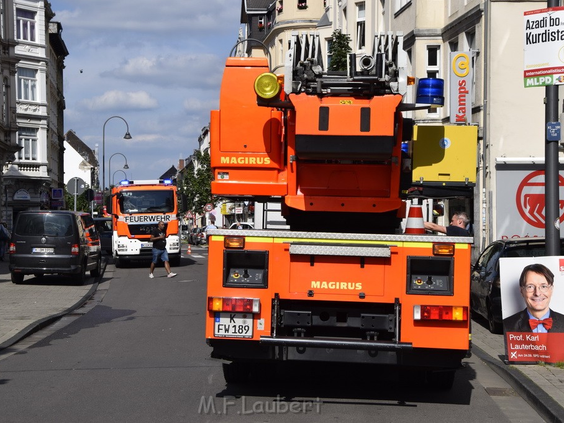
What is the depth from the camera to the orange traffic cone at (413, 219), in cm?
807.8
